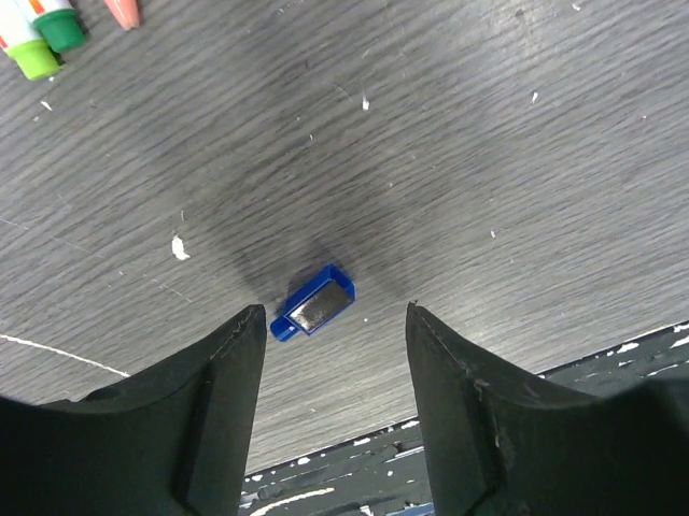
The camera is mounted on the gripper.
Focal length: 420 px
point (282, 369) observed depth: 17.3 cm
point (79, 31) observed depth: 11.1 cm
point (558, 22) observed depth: 11.3 cm
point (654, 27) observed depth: 11.4 cm
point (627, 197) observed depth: 13.7 cm
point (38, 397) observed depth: 18.2 cm
